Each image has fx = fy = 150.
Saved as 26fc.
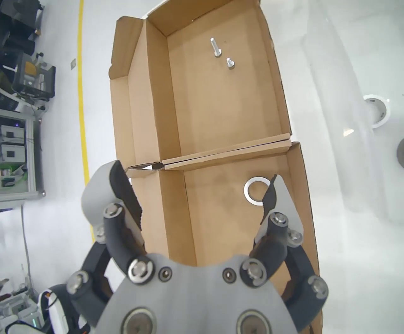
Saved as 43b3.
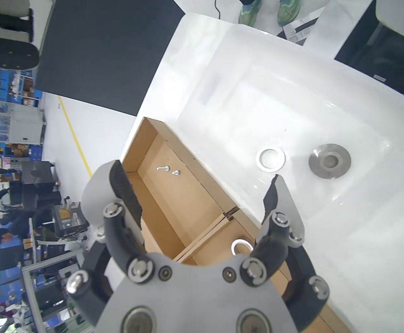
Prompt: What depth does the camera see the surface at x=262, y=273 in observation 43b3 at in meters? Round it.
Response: 0.06 meters.

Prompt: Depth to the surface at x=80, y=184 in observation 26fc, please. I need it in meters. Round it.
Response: 1.67 meters.

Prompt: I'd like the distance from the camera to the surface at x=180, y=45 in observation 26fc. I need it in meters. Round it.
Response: 0.34 meters.

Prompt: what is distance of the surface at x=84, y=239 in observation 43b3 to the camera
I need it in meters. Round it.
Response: 2.54 meters.

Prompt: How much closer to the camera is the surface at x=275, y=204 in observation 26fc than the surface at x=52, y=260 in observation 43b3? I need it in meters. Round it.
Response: 2.07 meters.

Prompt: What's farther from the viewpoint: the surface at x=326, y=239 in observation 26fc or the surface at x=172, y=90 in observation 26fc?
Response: The surface at x=172, y=90 in observation 26fc.

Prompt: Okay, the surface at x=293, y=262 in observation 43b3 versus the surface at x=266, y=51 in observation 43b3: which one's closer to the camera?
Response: The surface at x=293, y=262 in observation 43b3.

